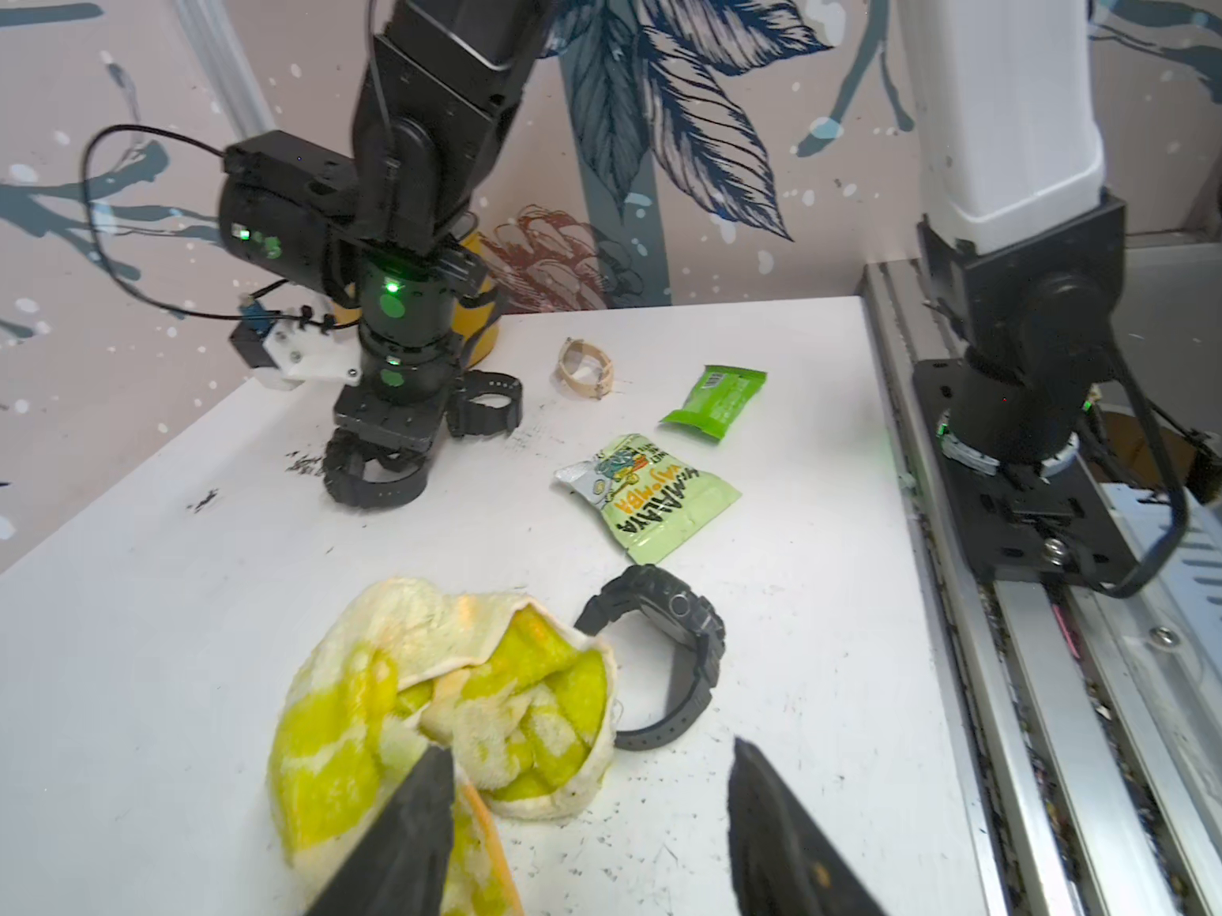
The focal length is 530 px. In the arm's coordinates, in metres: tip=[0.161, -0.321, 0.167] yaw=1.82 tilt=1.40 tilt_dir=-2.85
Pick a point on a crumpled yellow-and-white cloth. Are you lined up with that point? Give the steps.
Crumpled yellow-and-white cloth: pixel (437, 696)
Going straight down, the gripper lands: below the picture
Error right in the picture ≈ -0.078 m
Error up in the picture ≈ 0.070 m
Picture right, in the arm's axes = (cos(yaw), sin(yaw)) = (cos(1.82), sin(1.82)) = (-0.247, 0.969)
Picture up, in the arm's axes = (-sin(yaw), cos(yaw)) = (-0.969, -0.247)
Move = error right · picture right + error up · picture up = -0.078 · (-0.247, 0.969) + 0.070 · (-0.969, -0.247) = (-0.049, -0.093) m
Target = tip + move = (0.161, -0.321) + (-0.049, -0.093) = (0.112, -0.414) m
Length of the move = √((-0.049)² + (-0.093)²) = 0.105 m
Lined up (within 0.02 m)? 0.105 ≥ 0.02, so no
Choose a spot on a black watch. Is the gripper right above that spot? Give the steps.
Black watch: pixel (670, 649)
Going straight down, the gripper lands: below the picture
Error right in the picture ≈ 0.013 m
Error up in the picture ≈ 0.129 m
Picture right, in the arm's axes = (cos(yaw), sin(yaw)) = (cos(1.82), sin(1.82)) = (-0.247, 0.969)
Picture up, in the arm's axes = (-sin(yaw), cos(yaw)) = (-0.969, -0.247)
Move = error right · picture right + error up · picture up = 0.013 · (-0.247, 0.969) + 0.129 · (-0.969, -0.247) = (-0.128, -0.019) m
Target = tip + move = (0.161, -0.321) + (-0.128, -0.019) = (0.033, -0.340) m
Length of the move = √((-0.128)² + (-0.019)²) = 0.129 m
Lined up (within 0.02 m)? 0.129 ≥ 0.02, so no
